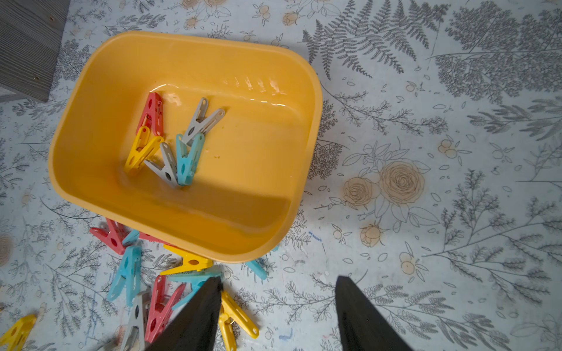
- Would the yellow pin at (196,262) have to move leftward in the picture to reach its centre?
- no
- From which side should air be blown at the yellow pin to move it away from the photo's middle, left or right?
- right
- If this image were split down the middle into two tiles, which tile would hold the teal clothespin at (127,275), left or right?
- left
